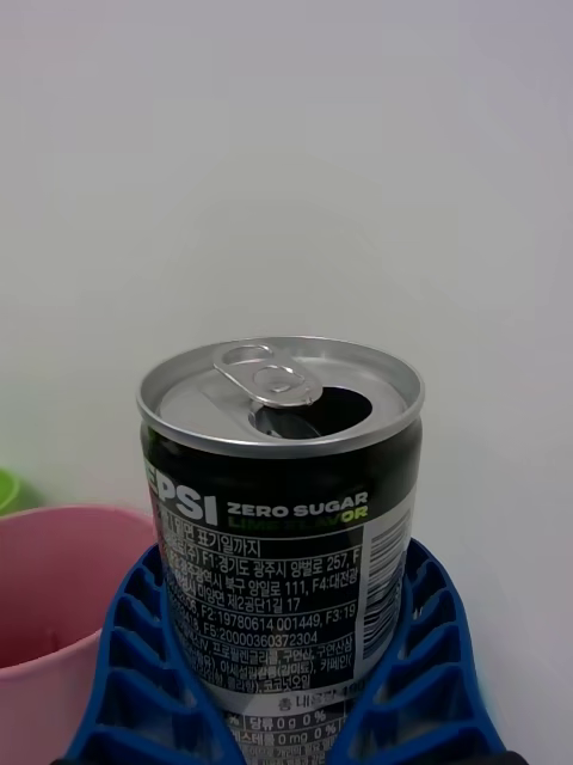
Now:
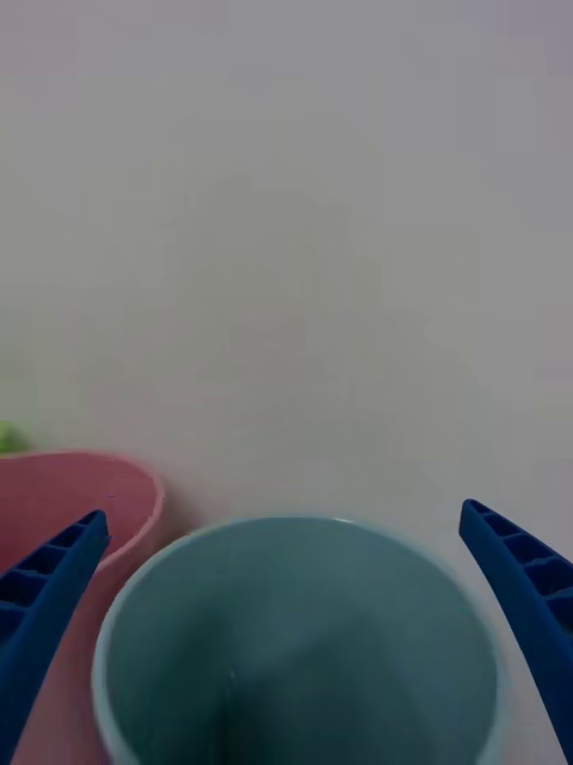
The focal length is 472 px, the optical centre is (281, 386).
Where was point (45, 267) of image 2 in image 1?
[74, 332]
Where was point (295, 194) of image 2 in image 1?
[299, 275]
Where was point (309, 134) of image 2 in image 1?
[310, 224]
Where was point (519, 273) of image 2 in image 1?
[501, 347]
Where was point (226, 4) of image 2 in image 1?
[236, 115]
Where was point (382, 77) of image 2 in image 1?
[372, 178]
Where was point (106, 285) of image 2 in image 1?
[129, 350]
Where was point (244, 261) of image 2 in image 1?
[254, 332]
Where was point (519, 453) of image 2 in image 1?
[510, 509]
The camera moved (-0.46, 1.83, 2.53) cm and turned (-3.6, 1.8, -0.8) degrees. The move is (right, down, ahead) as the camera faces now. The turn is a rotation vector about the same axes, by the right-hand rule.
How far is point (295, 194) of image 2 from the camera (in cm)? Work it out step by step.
In image 1: (299, 275)
Lens distortion: small
With the camera's turn undone = (299, 275) rotated by (3.6, -1.8, 0.8) degrees = (286, 243)
Disparity in y = 243 - 194 = 49 px
Pixels from centre = 243 - 386 = -143 px
Depth = (focal length · move down - pixels from centre · move ahead) / disparity = (472 · 1.83 - (-143) · 2.53) / 49 = (863.76 - (-361.79)) / 49 = 1225.55 / 49 = 25.0 cm
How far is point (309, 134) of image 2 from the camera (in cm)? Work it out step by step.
In image 1: (310, 224)
Lens distortion: small
With the camera's turn undone = (310, 224) rotated by (3.6, -1.8, 0.8) degrees = (298, 191)
Disparity in y = 191 - 134 = 57 px
Pixels from centre = 191 - 386 = -195 px
Depth = (focal length · move down - pixels from centre · move ahead) / disparity = (472 · 1.83 - (-195) · 2.53) / 57 = (863.76 - (-493.35)) / 57 = 1357.11 / 57 = 23.8 cm
